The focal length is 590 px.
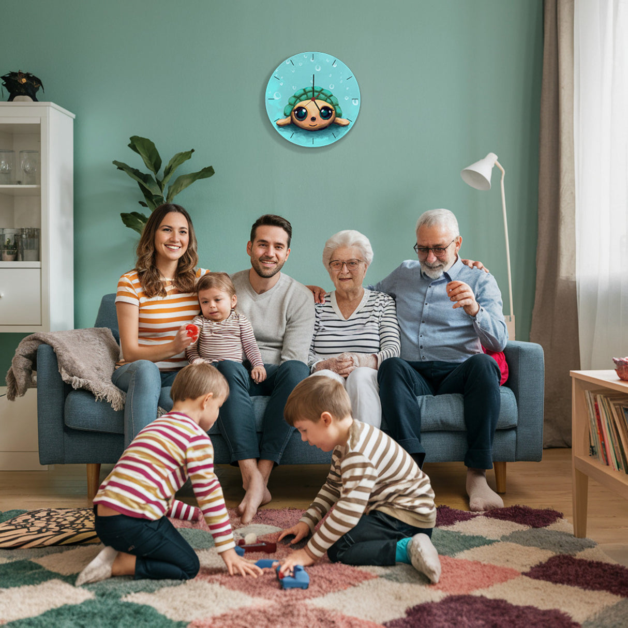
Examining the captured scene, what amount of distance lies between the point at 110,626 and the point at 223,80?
9.30 feet

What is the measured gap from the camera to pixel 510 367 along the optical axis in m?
2.28

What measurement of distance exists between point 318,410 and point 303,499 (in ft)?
2.81

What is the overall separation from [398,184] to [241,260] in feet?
3.22

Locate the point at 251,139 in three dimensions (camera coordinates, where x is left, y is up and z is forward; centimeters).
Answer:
(35, 97, 328)

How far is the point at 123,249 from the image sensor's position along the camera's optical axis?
10.8ft

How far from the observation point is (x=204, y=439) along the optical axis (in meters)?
1.41

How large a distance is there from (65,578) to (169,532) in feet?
0.92

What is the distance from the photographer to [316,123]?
10.7 feet

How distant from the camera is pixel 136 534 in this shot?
1372 mm

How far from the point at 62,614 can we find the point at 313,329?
1.42 metres

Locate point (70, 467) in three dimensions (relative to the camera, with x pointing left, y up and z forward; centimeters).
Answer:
(110, -70, 265)

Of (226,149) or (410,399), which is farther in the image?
(226,149)

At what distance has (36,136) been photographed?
317 centimetres

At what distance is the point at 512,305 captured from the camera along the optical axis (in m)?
3.28

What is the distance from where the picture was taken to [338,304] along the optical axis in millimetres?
2492

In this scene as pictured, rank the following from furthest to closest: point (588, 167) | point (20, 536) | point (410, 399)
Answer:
point (588, 167) → point (410, 399) → point (20, 536)

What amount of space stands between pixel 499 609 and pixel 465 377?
987 millimetres

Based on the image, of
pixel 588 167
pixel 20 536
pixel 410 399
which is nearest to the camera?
pixel 20 536

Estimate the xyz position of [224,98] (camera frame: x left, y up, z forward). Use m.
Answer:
(0.50, 1.20, 3.27)

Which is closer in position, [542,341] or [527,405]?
[527,405]

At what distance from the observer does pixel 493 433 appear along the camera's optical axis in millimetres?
2113

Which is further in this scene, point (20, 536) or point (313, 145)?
point (313, 145)
